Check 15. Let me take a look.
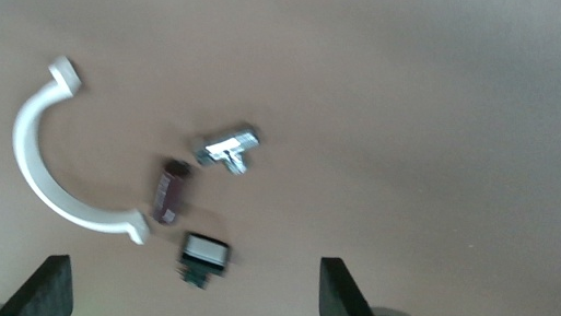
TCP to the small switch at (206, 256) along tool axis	26.2 cm
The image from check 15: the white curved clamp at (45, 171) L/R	Left
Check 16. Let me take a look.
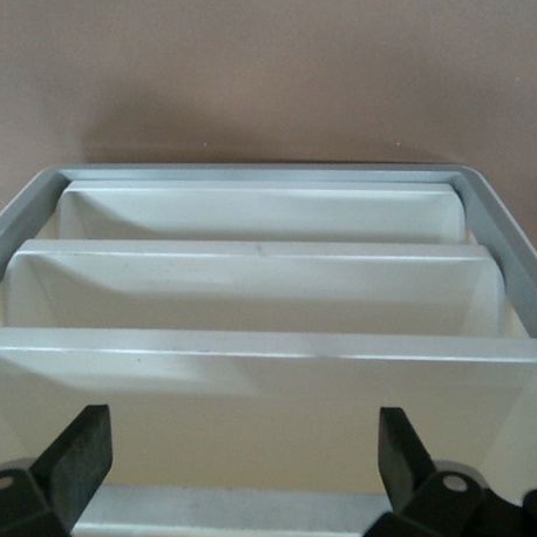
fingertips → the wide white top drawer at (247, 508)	3.1 cm
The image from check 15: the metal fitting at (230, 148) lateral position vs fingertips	1.7 cm to the right
